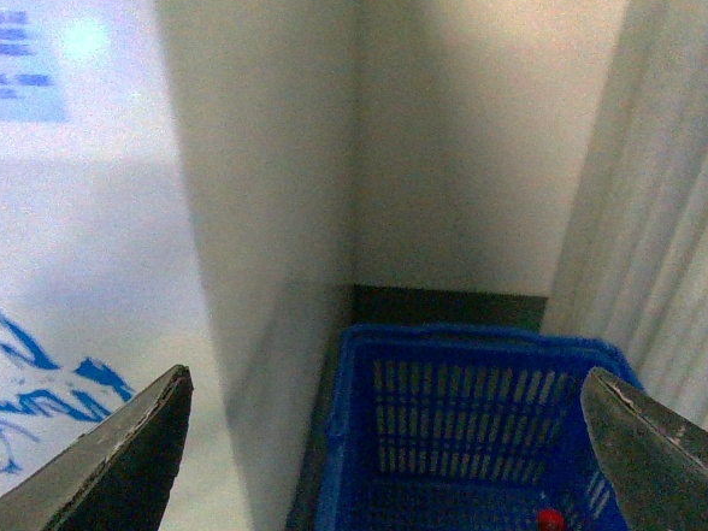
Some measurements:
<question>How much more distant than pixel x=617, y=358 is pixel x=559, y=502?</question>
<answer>10.5 centimetres farther.</answer>
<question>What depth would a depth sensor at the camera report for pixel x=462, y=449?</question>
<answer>Looks like 63.8 centimetres.</answer>
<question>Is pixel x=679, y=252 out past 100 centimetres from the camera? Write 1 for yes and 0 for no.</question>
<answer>0</answer>
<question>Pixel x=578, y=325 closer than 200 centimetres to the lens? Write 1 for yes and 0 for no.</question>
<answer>1</answer>
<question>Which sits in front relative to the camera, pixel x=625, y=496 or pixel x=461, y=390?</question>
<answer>It looks like pixel x=625, y=496 is nearer.</answer>
